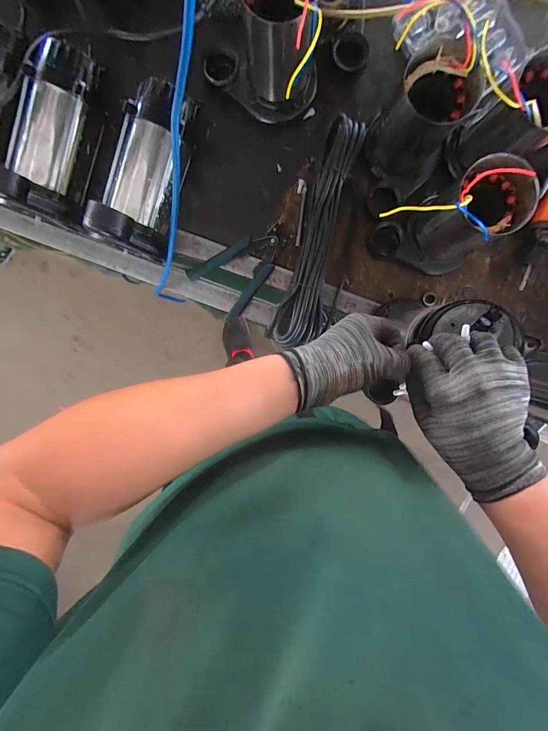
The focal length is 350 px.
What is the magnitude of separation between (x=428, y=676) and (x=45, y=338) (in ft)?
5.28

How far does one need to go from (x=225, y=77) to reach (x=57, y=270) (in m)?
1.13

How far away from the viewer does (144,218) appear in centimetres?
51.1

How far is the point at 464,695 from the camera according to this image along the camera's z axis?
187 mm

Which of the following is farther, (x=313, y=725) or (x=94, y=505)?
(x=94, y=505)

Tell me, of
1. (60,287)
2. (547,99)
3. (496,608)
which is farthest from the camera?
(60,287)

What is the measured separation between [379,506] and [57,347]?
1.49 metres

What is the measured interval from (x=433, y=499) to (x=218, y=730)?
0.793 ft

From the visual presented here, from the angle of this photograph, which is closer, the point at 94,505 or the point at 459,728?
the point at 459,728

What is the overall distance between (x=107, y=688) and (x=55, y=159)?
0.62m

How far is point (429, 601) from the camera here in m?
0.23

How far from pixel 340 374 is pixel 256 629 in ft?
0.67

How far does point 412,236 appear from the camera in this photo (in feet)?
1.76

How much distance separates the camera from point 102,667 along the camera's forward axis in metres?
0.16

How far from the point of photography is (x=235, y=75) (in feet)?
1.71

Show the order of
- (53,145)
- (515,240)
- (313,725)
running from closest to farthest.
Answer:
(313,725) → (53,145) → (515,240)

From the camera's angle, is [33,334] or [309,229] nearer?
[309,229]

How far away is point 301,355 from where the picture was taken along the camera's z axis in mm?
320

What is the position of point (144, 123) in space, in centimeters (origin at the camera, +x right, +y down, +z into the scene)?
(-17.8, -33.4, 47.7)

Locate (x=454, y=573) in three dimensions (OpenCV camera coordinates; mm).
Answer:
(134, 154, 256)

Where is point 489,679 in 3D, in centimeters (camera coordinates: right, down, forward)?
(12.5, 18.2, 20.0)

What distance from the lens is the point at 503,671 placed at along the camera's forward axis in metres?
0.21

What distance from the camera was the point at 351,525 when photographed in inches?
10.47
